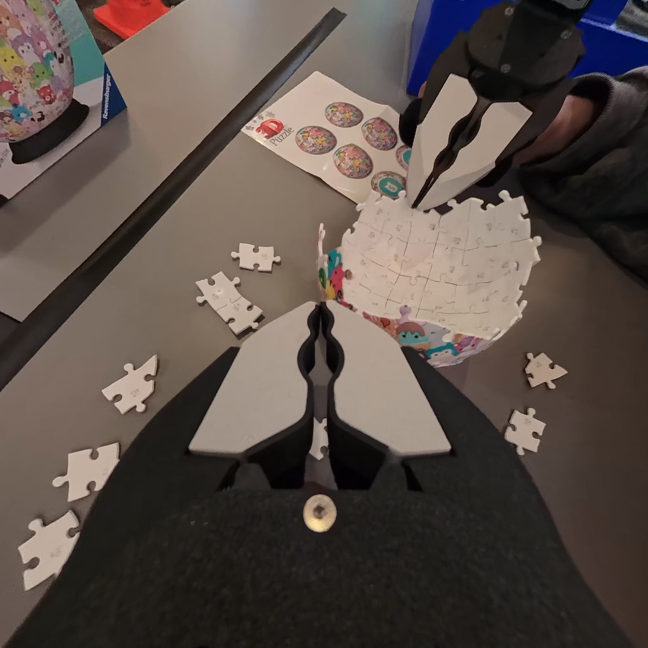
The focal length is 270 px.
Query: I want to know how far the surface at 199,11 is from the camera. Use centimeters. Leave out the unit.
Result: 35.2
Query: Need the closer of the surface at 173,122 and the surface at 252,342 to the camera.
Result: surface at 252,342
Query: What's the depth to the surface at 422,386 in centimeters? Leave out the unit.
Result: 8.0
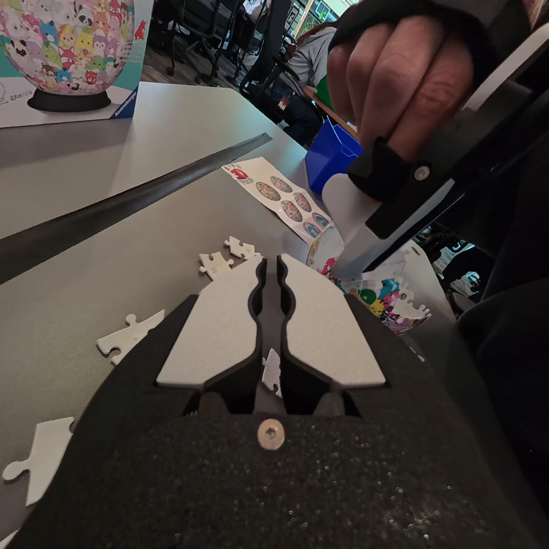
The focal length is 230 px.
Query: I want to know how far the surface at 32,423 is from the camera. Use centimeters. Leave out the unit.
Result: 10.3
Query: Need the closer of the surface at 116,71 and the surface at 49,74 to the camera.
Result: surface at 49,74
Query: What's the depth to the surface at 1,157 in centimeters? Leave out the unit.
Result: 16.7
